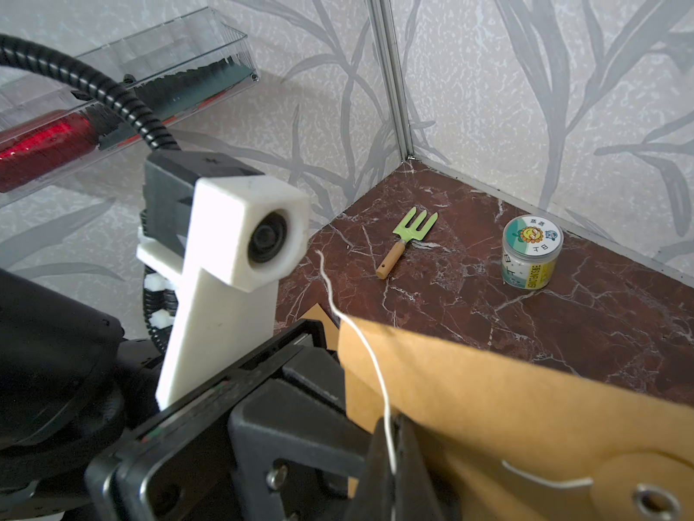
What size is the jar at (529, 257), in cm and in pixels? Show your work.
Physical size ≈ 11.0 cm
Edges: (526, 288), (535, 216)
Size in pixels = √((535 - 526)² + (288 - 216)²) = 73 px
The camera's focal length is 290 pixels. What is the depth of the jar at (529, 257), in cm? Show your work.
Depth = focal length · physical size / size in pixels = 290 · 11.0 / 73 = 43.7 cm
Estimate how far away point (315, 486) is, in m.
0.120
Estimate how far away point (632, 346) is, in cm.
40.9
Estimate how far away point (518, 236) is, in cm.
45.2
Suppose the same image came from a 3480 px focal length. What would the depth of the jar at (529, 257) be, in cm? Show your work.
Depth = focal length · physical size / size in pixels = 3480 · 11.0 / 73 = 524.4 cm
